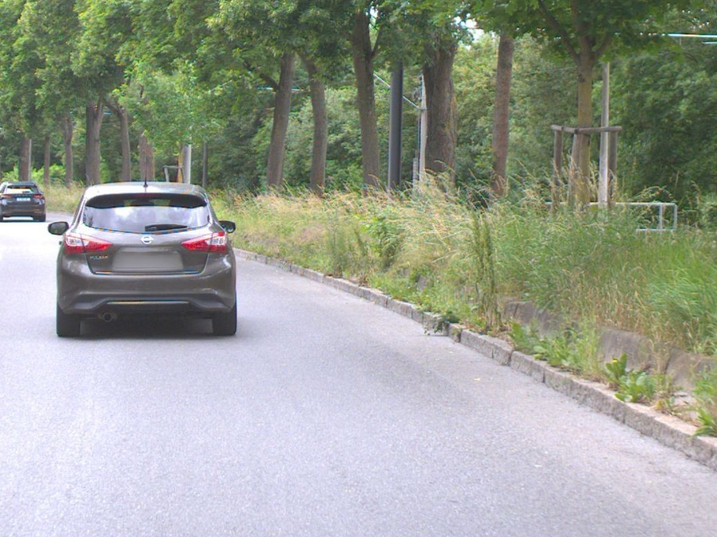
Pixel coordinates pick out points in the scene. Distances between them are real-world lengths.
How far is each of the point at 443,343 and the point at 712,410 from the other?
8.19 metres

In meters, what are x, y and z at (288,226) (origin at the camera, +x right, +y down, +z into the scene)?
(-1.46, -0.86, 48.51)

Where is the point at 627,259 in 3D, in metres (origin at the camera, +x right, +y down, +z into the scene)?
(2.19, -0.07, 18.99)

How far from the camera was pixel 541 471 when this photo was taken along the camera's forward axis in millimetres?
12447

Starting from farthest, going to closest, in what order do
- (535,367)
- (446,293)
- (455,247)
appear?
(455,247) > (446,293) > (535,367)

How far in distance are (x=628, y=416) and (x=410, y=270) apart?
14.8m

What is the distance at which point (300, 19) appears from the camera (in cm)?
3782

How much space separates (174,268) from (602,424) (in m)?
7.47

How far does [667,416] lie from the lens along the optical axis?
14100mm

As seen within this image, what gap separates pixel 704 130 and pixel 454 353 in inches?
2272

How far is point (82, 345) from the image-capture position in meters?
21.1

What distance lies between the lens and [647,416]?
48.0ft

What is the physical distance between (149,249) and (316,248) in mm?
19694

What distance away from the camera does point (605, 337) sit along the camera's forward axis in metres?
16.6

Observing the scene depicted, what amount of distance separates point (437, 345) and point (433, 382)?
366 centimetres

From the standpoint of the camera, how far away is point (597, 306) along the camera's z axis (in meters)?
19.2

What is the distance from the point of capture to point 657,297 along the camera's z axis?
56.8 feet

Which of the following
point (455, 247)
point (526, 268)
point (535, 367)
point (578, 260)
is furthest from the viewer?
point (455, 247)

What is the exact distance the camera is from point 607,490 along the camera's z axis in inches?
460

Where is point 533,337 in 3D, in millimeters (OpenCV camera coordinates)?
(1444, 566, 19238)

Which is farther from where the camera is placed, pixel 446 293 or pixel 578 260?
pixel 446 293

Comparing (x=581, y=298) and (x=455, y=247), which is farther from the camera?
(x=455, y=247)

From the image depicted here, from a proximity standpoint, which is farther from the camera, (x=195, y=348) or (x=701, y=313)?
(x=195, y=348)
